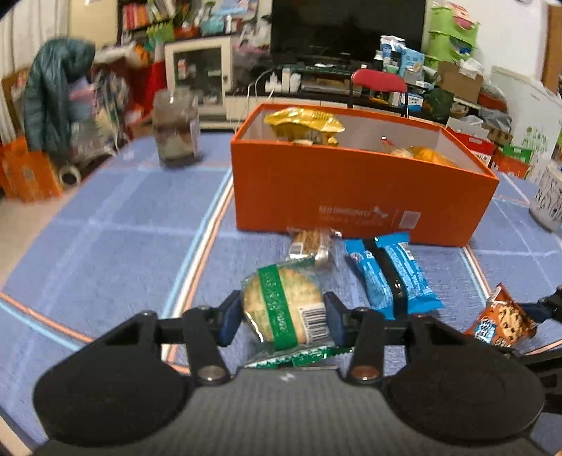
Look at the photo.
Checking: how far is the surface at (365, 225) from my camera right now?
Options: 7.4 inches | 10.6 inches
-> 10.6 inches
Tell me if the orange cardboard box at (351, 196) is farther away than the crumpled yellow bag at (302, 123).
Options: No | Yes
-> No
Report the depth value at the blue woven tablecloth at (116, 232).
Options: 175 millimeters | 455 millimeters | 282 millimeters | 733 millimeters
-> 282 millimeters
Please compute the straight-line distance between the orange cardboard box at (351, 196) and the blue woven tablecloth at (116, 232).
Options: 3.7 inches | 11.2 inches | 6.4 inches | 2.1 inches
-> 11.2 inches
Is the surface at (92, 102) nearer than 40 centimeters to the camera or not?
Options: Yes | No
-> No
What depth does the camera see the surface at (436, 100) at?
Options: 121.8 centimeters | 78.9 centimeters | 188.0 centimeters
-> 121.8 centimeters
